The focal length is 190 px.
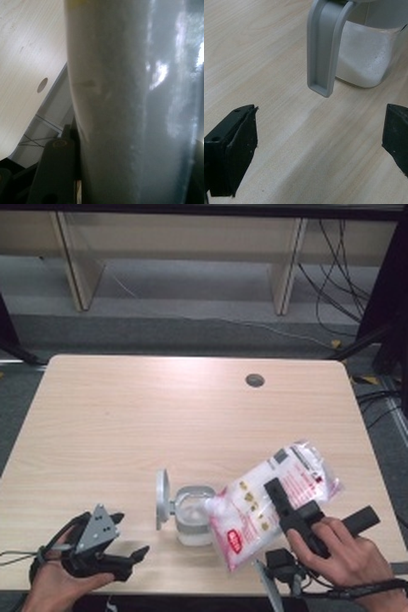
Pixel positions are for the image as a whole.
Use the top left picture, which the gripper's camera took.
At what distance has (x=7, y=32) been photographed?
251 millimetres

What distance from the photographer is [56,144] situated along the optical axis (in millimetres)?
72

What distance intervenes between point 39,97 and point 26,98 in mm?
69

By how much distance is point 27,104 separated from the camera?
1.417 ft

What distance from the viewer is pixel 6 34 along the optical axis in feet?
0.82

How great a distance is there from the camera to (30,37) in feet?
0.99

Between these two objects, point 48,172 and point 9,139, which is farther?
point 9,139

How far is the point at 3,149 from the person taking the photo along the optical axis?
1.462 feet

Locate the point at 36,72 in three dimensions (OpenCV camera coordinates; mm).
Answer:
(-139, -62, 385)

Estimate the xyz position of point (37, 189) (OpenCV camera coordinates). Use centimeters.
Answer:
(-1.8, 2.5, 5.1)

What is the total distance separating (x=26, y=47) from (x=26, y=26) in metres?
0.04

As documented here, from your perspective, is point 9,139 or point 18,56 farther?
point 9,139

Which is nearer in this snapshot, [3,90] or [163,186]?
[163,186]

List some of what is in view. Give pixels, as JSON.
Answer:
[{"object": "bag", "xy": [134, 85]}]

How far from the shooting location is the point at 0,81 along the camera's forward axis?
29.4 cm

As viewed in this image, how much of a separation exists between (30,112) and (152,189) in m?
0.47

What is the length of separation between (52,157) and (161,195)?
3.9 centimetres

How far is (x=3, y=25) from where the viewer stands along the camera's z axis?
23.7cm
